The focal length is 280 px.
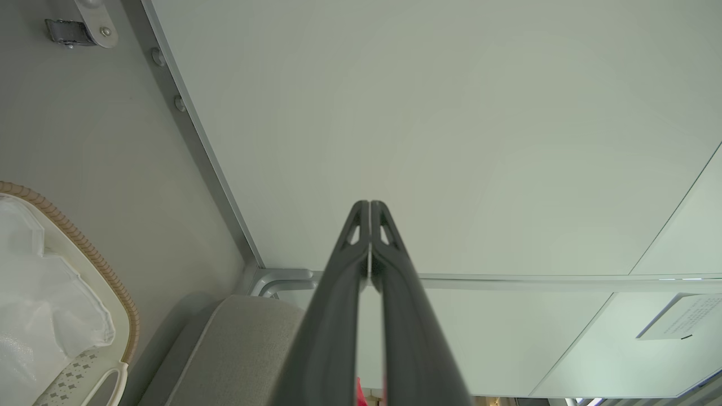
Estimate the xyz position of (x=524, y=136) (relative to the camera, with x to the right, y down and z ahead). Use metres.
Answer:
(0.331, -0.115, 0.554)

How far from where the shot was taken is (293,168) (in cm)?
65.9

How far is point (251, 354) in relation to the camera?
1.769ft

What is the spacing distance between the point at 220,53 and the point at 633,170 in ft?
2.90

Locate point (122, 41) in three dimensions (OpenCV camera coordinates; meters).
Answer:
(-0.455, -0.288, 0.497)

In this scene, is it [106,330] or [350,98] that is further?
[350,98]

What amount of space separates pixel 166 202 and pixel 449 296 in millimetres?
815

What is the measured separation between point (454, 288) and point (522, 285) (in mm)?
200

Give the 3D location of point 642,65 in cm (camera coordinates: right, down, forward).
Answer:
(49.0, -22.3, 45.3)

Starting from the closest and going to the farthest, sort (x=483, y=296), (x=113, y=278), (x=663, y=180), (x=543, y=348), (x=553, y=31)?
(x=113, y=278), (x=553, y=31), (x=663, y=180), (x=483, y=296), (x=543, y=348)

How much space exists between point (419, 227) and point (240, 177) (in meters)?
0.48

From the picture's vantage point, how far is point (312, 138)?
609 millimetres

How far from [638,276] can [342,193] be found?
0.87 m

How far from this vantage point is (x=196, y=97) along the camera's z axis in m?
0.57

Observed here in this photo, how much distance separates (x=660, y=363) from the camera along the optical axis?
97.9cm

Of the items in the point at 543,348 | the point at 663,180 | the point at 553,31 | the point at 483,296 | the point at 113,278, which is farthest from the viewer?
the point at 543,348

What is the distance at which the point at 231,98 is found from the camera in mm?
570

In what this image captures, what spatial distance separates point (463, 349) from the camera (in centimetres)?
102.6

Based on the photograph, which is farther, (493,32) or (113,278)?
(493,32)

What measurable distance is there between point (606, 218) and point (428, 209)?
1.402ft

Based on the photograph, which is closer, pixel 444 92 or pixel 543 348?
pixel 444 92

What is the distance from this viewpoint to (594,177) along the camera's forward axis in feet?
1.92

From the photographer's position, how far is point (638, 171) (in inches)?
22.31
